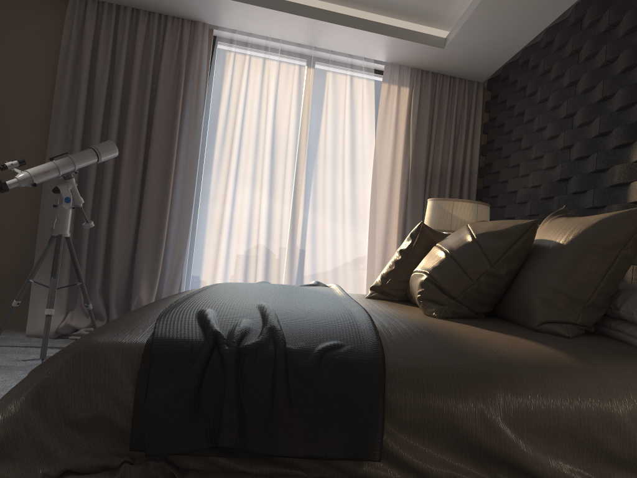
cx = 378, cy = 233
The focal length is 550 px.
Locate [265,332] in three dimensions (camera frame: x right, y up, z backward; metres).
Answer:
(-0.28, -0.25, -1.37)

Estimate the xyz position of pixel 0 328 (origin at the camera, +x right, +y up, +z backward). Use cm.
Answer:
(-238, -60, -345)

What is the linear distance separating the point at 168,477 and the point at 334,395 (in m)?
0.40

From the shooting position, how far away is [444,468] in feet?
4.31

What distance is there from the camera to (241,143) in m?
4.43

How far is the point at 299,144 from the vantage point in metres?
4.57

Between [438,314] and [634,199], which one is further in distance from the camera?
[634,199]

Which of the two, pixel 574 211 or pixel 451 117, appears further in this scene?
pixel 451 117

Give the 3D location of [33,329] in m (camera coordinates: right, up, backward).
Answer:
(-2.41, -0.67, -3.82)

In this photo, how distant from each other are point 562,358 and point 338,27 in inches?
131

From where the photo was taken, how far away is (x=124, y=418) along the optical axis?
1215mm

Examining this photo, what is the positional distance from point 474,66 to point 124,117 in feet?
9.37

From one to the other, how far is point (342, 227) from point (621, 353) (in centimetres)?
326

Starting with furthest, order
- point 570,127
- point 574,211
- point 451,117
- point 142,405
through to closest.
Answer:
point 451,117 > point 570,127 > point 574,211 > point 142,405

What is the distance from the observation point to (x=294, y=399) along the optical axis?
1.27 meters

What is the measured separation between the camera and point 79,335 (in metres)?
3.92

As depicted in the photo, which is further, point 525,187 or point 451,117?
point 451,117

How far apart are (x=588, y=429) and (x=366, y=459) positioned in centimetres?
58

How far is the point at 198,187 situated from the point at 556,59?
9.26 ft

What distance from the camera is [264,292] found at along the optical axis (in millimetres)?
2141

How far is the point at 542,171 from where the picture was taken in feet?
12.0

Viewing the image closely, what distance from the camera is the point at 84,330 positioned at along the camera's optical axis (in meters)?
3.91

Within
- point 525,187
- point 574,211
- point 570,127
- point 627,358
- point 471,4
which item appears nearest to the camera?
point 627,358
